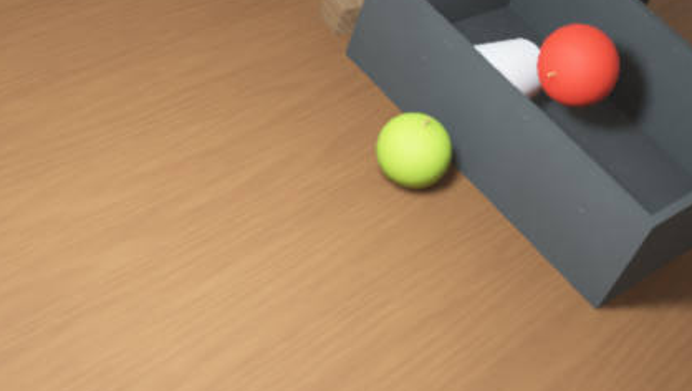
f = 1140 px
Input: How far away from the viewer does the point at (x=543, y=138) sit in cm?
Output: about 103.1 centimetres
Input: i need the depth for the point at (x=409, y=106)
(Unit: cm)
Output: about 115.7 centimetres
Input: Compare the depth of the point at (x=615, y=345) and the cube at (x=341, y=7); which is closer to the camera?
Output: the point at (x=615, y=345)
